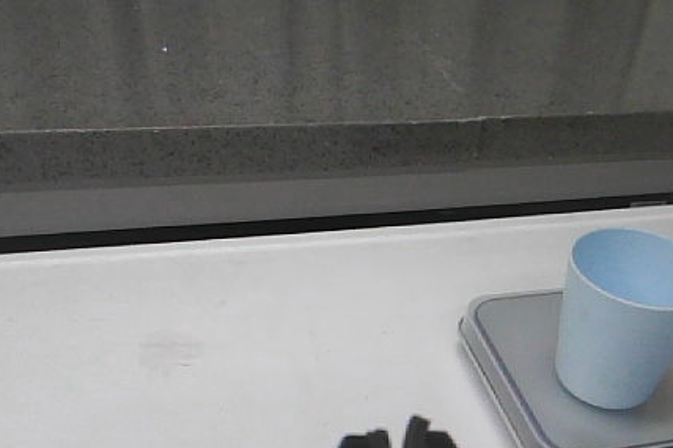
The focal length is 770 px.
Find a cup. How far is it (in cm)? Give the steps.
Position in the image: (610, 346)
Endpoints: (572, 393), (661, 236)
Span in the image = sqrt((661 - 572)**2 + (393 - 236)**2) = 180 px
Physical span ~ 10.1 cm
Depth = focal length * physical span / span in the image = 770 * 10.1 / 180 = 43.2 cm
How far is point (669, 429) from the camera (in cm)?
43.2
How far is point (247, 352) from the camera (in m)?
0.508
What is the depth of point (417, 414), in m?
0.476
